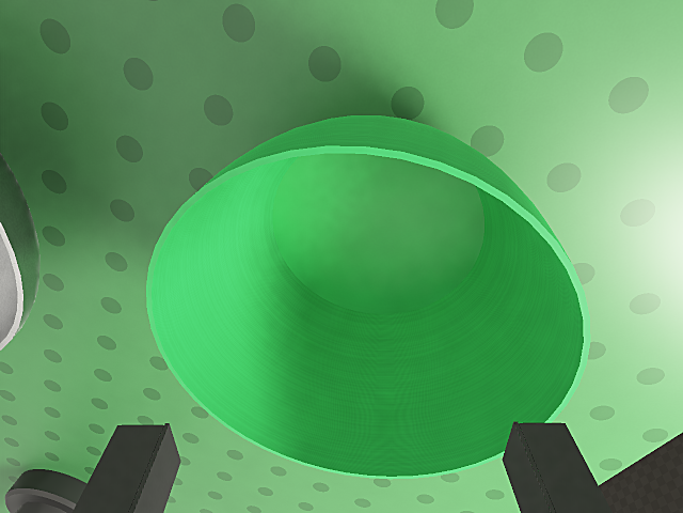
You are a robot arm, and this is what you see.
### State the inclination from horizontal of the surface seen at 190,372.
approximately 89°

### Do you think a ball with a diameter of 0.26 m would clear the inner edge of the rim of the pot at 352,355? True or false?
false

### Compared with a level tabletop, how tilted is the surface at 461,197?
approximately 0°

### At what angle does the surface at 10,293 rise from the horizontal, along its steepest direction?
approximately 42°

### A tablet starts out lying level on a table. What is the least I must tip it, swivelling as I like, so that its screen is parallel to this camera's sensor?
approximately 34°

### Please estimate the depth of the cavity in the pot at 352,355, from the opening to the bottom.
approximately 0.08 m

